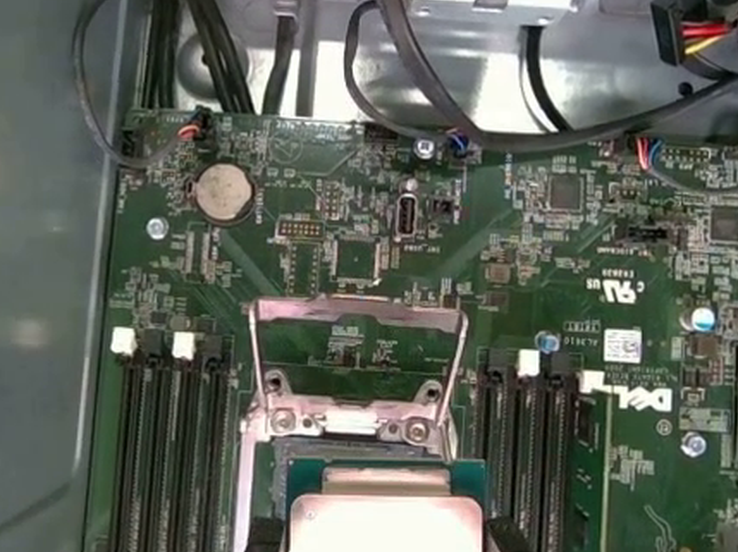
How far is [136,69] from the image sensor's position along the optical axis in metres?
0.256

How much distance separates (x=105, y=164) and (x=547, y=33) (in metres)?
0.174

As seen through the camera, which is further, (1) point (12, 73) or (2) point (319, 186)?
(2) point (319, 186)

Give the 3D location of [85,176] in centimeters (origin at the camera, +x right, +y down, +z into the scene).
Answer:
(-9.4, -3.3, 22.1)

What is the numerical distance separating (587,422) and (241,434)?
0.116 meters

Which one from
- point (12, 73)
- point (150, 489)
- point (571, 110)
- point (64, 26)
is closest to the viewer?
point (12, 73)

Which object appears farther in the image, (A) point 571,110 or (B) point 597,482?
(A) point 571,110

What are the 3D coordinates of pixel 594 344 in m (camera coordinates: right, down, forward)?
(0.080, 0.024, 0.245)

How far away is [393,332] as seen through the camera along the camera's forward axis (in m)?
0.243

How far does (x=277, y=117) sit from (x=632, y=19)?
14.4 cm

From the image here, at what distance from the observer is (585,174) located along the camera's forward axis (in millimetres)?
248

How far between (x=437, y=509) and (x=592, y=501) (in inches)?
3.71

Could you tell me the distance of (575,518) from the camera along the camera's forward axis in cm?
22.9

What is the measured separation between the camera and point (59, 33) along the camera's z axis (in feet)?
0.629

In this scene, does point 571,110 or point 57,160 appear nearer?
point 57,160

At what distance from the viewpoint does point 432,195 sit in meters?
0.247

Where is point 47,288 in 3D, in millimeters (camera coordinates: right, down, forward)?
(-96, 4, 200)

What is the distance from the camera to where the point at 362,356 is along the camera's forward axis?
0.798ft

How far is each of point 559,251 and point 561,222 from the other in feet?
0.035

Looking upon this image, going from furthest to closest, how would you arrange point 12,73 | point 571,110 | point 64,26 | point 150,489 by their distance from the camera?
point 571,110, point 150,489, point 64,26, point 12,73

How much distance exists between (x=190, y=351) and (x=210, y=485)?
0.163ft

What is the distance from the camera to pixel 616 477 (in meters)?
0.243

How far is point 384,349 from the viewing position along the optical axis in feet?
0.799
